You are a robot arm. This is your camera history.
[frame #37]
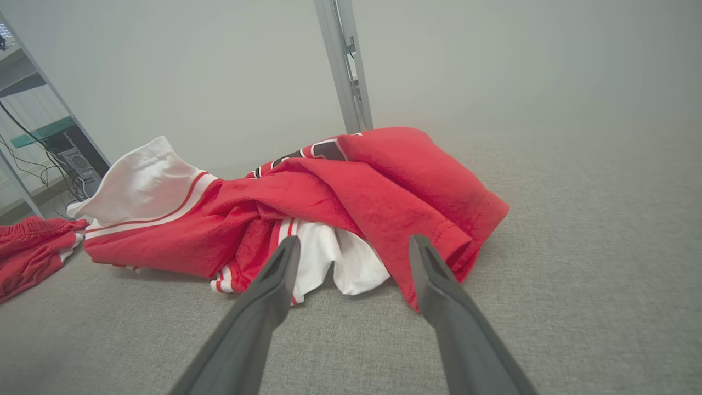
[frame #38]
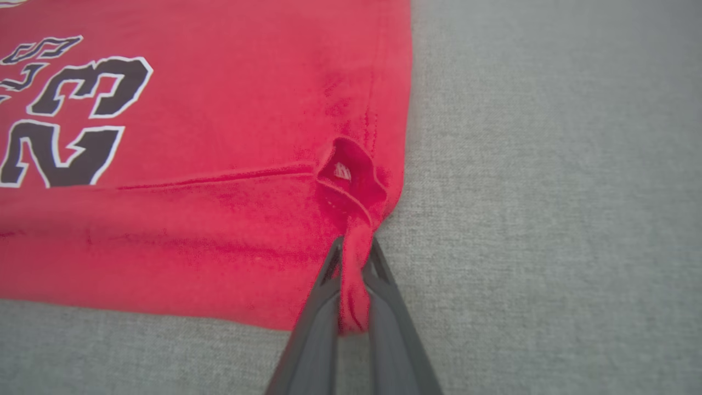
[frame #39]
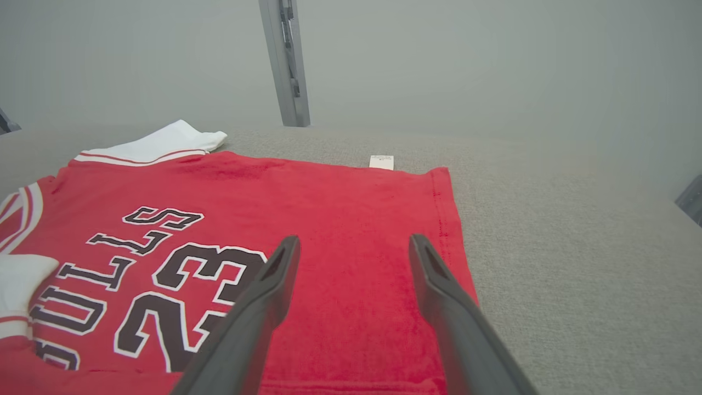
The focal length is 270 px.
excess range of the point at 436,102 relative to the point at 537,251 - 375 millimetres
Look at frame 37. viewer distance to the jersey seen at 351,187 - 187 millimetres
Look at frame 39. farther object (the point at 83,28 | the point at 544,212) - The point at 83,28
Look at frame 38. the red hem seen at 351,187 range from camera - 103 millimetres
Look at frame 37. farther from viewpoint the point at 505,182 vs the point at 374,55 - The point at 374,55
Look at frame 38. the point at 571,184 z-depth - 97 millimetres
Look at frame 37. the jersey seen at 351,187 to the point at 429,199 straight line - 54 millimetres
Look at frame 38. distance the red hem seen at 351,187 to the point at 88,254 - 108 millimetres
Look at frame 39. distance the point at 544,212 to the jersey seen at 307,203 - 210 millimetres
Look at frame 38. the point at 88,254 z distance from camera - 105 millimetres
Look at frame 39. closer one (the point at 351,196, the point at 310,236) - The point at 310,236
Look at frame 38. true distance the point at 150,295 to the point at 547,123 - 169 millimetres
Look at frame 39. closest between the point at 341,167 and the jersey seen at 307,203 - The jersey seen at 307,203
